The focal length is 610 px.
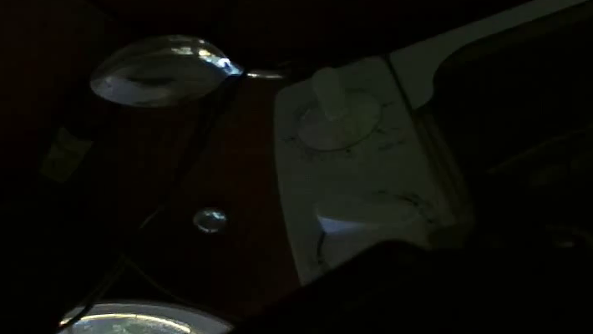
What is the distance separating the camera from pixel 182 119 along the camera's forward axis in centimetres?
34.9

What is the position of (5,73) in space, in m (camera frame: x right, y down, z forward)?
(-0.141, -0.046, 0.320)

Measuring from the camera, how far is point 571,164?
0.242 metres

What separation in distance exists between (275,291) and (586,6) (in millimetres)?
290

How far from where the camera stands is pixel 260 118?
354 millimetres

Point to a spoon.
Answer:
(163, 70)

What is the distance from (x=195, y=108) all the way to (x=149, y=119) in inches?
1.01

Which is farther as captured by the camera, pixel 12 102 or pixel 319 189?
pixel 12 102

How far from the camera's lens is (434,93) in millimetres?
281

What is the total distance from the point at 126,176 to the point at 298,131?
5.12 inches

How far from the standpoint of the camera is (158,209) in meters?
0.386

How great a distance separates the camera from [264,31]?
0.321m

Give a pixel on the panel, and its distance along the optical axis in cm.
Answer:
[389,164], 25.5 cm

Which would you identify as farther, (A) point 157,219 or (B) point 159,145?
(A) point 157,219

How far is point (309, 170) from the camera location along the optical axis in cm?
26.9

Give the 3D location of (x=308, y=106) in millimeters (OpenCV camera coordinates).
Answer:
(6, -29, 298)

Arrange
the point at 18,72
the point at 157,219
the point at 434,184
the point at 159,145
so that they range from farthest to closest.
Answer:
1. the point at 157,219
2. the point at 159,145
3. the point at 18,72
4. the point at 434,184

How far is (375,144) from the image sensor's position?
26.5cm

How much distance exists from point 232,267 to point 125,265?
8.0 cm
